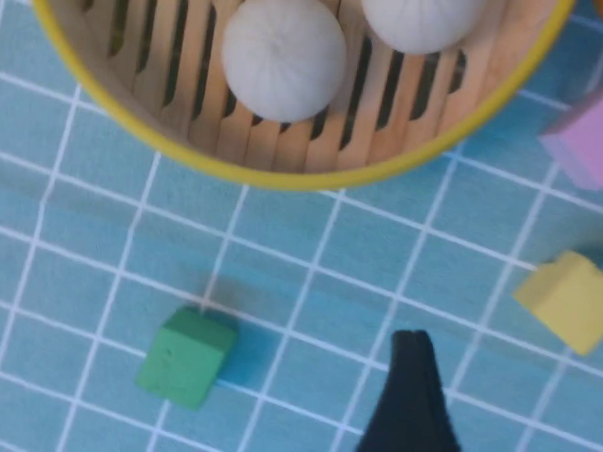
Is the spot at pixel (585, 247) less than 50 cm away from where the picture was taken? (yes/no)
Yes
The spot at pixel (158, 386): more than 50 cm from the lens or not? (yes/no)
No
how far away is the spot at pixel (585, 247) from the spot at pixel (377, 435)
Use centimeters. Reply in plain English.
Just about 25.1 cm.
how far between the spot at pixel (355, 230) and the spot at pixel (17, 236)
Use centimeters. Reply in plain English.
Straight line: 18.2 cm.
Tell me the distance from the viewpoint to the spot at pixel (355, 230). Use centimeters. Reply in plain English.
30.0 cm.
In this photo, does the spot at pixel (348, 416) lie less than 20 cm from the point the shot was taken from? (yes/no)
No
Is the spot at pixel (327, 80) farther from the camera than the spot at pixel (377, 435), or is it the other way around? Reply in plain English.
the spot at pixel (327, 80)
